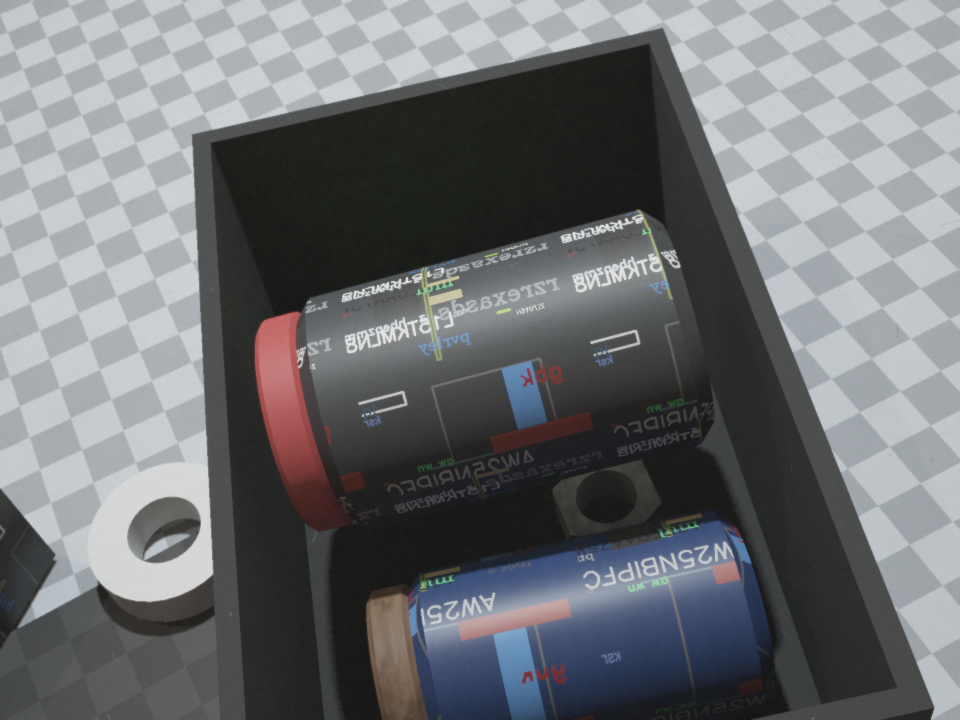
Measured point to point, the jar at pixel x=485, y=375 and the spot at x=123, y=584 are 204 millimetres apart.
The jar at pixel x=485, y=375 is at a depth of 433 millimetres.
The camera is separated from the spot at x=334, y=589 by 546 millimetres.
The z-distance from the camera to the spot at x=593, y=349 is 430 millimetres.
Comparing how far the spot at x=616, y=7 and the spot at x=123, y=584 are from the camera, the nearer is the spot at x=123, y=584.
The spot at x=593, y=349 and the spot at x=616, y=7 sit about 374 millimetres from each other.
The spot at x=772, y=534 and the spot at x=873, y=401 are 95 millimetres apart.
